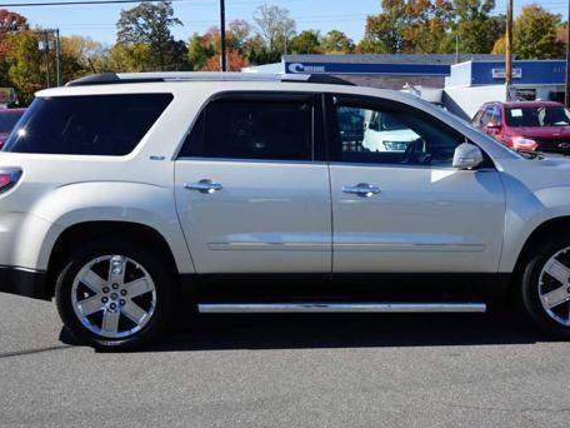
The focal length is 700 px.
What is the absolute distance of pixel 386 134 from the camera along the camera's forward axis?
5.30 meters

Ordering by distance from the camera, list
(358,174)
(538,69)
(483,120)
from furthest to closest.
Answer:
(538,69) > (483,120) > (358,174)

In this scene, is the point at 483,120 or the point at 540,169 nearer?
the point at 540,169

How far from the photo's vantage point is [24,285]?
5.11m

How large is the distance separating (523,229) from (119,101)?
3.09m

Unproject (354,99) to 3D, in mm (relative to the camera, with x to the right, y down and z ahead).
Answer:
(514, -847, 5195)

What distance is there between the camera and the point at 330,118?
516cm

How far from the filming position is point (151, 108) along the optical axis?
5214 mm

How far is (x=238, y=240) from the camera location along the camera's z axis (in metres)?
4.98

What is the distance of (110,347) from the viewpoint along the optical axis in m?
5.15

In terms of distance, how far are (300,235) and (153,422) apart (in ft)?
5.46

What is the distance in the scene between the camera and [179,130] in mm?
5111

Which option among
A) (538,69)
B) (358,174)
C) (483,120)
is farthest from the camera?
(538,69)

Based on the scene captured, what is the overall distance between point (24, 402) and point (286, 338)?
1.95 metres

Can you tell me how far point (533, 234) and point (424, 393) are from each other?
1.60m

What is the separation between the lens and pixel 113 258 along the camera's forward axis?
5066 millimetres

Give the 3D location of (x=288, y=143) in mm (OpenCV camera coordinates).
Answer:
(24, -513, 5107)

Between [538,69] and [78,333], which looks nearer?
[78,333]

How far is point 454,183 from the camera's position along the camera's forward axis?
498cm

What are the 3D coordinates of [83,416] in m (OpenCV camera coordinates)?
(-1.16, 1.16, 4.08)

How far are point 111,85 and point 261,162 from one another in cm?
130

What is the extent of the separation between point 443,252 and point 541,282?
78 centimetres

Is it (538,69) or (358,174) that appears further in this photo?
(538,69)
